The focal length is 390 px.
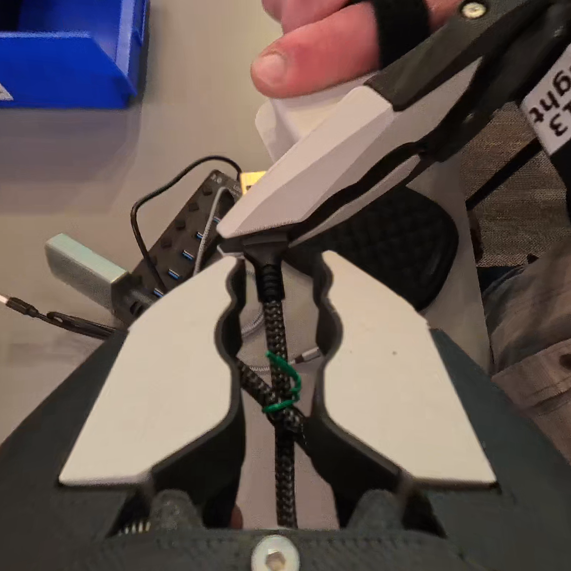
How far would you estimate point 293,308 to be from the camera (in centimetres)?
37.8

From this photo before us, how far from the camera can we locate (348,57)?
0.132 metres

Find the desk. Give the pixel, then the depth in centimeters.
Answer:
(39, 177), 40.1 centimeters

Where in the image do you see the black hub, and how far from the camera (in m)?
(185, 253), 0.365 m

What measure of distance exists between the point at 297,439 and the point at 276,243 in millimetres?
64

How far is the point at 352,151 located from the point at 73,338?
336 millimetres

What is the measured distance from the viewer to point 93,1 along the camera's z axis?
1.504 feet

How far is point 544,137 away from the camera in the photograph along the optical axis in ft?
0.599

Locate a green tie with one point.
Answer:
(282, 405)

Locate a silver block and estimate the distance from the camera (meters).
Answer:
[84, 263], 0.287 meters

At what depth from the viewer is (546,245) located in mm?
1221

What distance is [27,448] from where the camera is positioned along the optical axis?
0.066 meters

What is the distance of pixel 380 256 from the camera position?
14.80 inches

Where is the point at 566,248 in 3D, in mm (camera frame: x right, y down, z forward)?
(244, -32, 345)

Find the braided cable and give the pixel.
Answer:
[278, 334]

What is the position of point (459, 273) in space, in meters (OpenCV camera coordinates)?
(0.174, -0.012, 0.394)

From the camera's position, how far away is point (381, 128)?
120 mm

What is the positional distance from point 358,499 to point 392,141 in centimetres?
10.9
